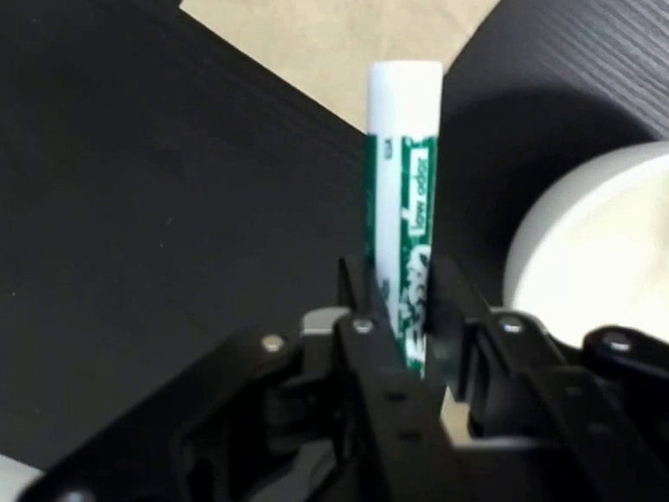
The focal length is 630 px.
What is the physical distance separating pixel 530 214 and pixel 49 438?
0.275 m

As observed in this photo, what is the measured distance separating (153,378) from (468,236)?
0.579 ft

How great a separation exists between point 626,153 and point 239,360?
0.211m

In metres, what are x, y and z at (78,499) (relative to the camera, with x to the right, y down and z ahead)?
(-0.033, 0.032, 0.081)

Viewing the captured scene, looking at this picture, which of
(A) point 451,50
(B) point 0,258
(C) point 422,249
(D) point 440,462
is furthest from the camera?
(B) point 0,258

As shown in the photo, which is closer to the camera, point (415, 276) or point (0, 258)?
point (415, 276)

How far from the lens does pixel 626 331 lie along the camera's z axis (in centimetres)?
12.8

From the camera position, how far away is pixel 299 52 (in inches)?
10.16

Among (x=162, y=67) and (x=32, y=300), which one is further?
(x=32, y=300)

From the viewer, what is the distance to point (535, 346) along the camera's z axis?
124 millimetres

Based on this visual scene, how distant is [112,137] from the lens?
267 mm

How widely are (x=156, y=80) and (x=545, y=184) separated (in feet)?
0.593

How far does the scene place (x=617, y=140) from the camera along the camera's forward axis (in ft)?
0.961

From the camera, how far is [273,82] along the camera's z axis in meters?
0.264

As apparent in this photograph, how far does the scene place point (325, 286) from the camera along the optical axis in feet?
1.031

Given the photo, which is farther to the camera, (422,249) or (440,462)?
(422,249)

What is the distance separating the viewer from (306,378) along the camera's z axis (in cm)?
11.9

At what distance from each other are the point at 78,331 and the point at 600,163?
0.828ft

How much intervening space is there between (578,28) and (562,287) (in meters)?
0.115

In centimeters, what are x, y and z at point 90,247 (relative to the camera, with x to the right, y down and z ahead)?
(-11.5, -0.2, 29.0)

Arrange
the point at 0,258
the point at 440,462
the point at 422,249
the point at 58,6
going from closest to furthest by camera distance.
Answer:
1. the point at 440,462
2. the point at 422,249
3. the point at 58,6
4. the point at 0,258

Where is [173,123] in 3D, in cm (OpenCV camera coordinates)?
(-6.9, -5.5, 26.7)

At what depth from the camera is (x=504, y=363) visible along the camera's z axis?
0.117 metres
